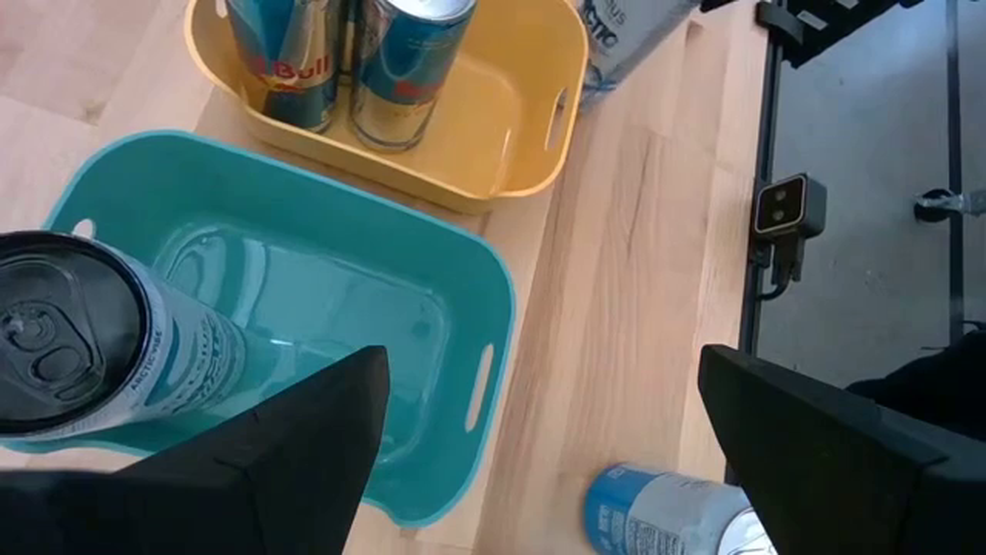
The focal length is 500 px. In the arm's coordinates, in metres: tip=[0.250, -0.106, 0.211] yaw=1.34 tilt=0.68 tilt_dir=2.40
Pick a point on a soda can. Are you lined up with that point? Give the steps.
Soda can: pixel (120, 355)
Where the gripper would land, going straight down: (386, 389)
Error right in the picture ≈ -0.097 m
Error up in the picture ≈ 0.005 m
Picture right, in the arm's axes = (cos(yaw), sin(yaw)) = (cos(1.34), sin(1.34)) = (0.229, 0.973)
Picture up, in the arm's axes = (-sin(yaw), cos(yaw)) = (-0.973, 0.229)
Move = error right * picture right + error up * picture up = -0.097 * (0.229, 0.973) + 0.005 * (-0.973, 0.229) = (-0.027, -0.093) m
Target = tip + move = (0.250, -0.106) + (-0.027, -0.093) = (0.223, -0.199) m
Length of the move = sqrt((-0.027)^2 + (-0.093)^2) = 0.097 m
Lined up (within 0.02 m)? 0.097 >= 0.02, so no
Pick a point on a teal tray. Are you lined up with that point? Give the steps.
Teal tray: pixel (330, 269)
Where the gripper would land, going straight down: (386, 389)
Error right in the picture ≈ -0.039 m
Error up in the picture ≈ 0.072 m
Picture right, in the arm's axes = (cos(yaw), sin(yaw)) = (cos(1.34), sin(1.34)) = (0.229, 0.973)
Picture up, in the arm's axes = (-sin(yaw), cos(yaw)) = (-0.973, 0.229)
Move = error right * picture right + error up * picture up = -0.039 * (0.229, 0.973) + 0.072 * (-0.973, 0.229) = (-0.079, -0.021) m
Target = tip + move = (0.250, -0.106) + (-0.079, -0.021) = (0.171, -0.127) m
Length of the move = sqrt((-0.079)^2 + (-0.021)^2) = 0.082 m
Lined up (within 0.02 m)? 0.082 >= 0.02, so no
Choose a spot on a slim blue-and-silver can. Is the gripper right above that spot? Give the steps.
Slim blue-and-silver can: pixel (285, 30)
Where the gripper would land, going straight down: (386, 389)
Error right in the picture ≈ -0.069 m
Error up in the picture ≈ 0.151 m
Picture right, in the arm's axes = (cos(yaw), sin(yaw)) = (cos(1.34), sin(1.34)) = (0.229, 0.973)
Picture up, in the arm's axes = (-sin(yaw), cos(yaw)) = (-0.973, 0.229)
Move = error right * picture right + error up * picture up = -0.069 * (0.229, 0.973) + 0.151 * (-0.973, 0.229) = (-0.163, -0.033) m
Target = tip + move = (0.250, -0.106) + (-0.163, -0.033) = (0.087, -0.139) m
Length of the move = sqrt((-0.163)^2 + (-0.033)^2) = 0.166 m
Lined up (within 0.02 m)? 0.166 >= 0.02, so no
